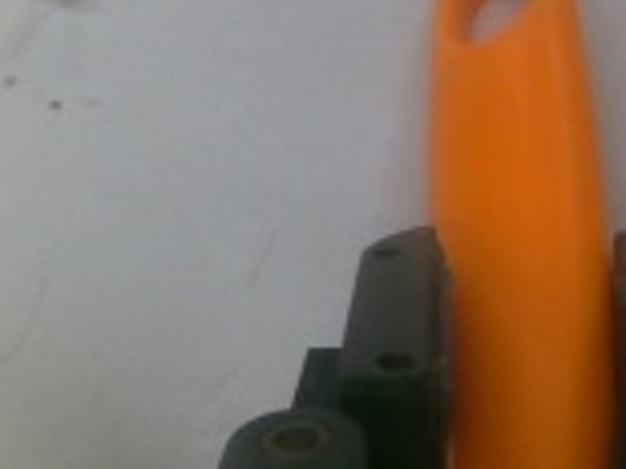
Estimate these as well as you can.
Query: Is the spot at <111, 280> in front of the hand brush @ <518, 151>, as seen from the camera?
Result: Nope
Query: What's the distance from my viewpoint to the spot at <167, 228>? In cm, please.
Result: 14.2 centimeters
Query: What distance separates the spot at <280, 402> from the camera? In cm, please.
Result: 12.7 centimeters
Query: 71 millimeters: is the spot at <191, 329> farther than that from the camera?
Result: Yep
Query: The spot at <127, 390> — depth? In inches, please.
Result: 5.2 inches
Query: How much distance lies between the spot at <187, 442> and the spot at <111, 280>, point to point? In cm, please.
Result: 2.9 centimeters
